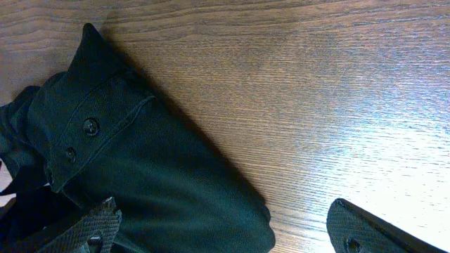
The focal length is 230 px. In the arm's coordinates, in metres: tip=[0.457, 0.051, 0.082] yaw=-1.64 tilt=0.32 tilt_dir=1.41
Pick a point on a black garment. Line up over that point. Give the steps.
Black garment: pixel (94, 140)
Where the gripper would land: (261, 128)
Offset right in the picture ≈ -0.120 m
Offset up in the picture ≈ -0.009 m
Picture right, in the arm's axes = (cos(yaw), sin(yaw)) = (cos(-1.64), sin(-1.64)) = (-0.069, -0.998)
Picture up, in the arm's axes = (-sin(yaw), cos(yaw)) = (0.998, -0.069)
Move = offset right × picture right + offset up × picture up = -0.120 × (-0.069, -0.998) + (-0.009) × (0.998, -0.069) = (-0.001, 0.120) m
New position = tip + move = (0.457, 0.051) + (-0.001, 0.120) = (0.456, 0.171) m
Distance to move = √((-0.001)² + 0.120²) = 0.120 m
Lined up before moving (within 0.02 m)? 0.120 ≥ 0.02, so no
